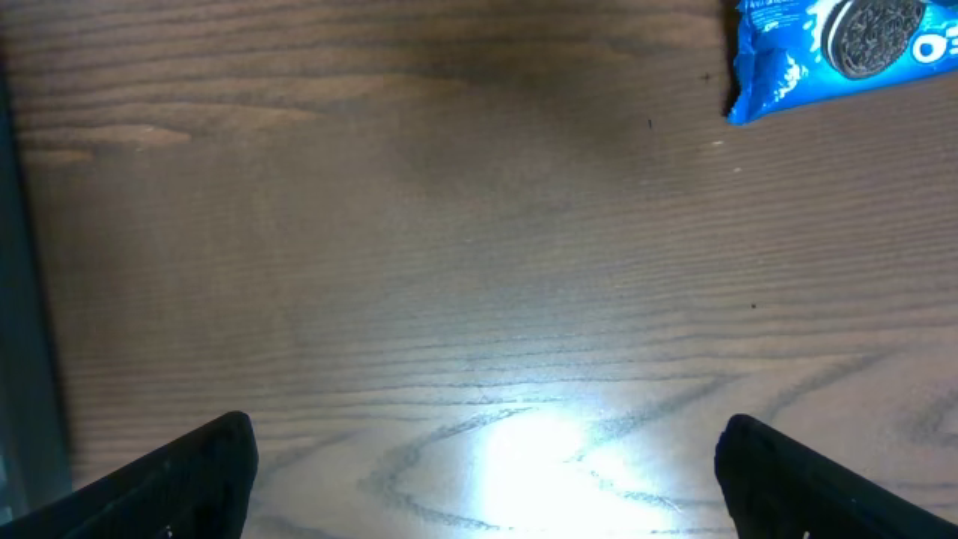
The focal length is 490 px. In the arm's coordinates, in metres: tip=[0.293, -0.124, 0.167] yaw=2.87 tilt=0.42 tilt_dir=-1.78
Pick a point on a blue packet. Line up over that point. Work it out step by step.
Blue packet: pixel (827, 50)
Going straight down, the gripper lands at: (490, 319)
Offset right in the image ≈ 0.167 m
Offset up in the image ≈ 0.141 m
Image right, in the arm's axes = (cos(yaw), sin(yaw)) = (cos(2.87), sin(2.87)) = (-0.963, 0.268)
Image up, in the arm's axes = (-sin(yaw), cos(yaw)) = (-0.268, -0.963)
Move = offset right · image right + offset up · image up = 0.167 · (-0.963, 0.268) + 0.141 · (-0.268, -0.963) = (-0.199, -0.091) m
Goal = tip + move = (0.293, -0.124) + (-0.199, -0.091) = (0.094, -0.215) m
Length of the move = √((-0.199)² + (-0.091)²) = 0.219 m
Lined up already (within 0.02 m)? 0.219 ≥ 0.02, so no
